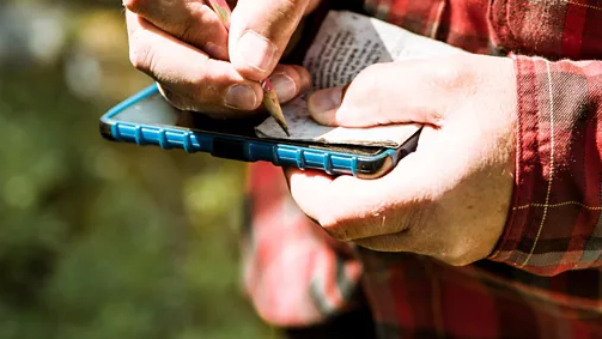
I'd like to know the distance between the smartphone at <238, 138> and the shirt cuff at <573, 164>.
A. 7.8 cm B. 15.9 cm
B
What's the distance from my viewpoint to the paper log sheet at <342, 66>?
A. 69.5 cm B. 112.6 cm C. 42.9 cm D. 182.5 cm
A
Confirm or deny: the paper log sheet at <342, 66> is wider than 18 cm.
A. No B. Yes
A
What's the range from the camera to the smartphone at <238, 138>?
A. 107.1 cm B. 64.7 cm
B
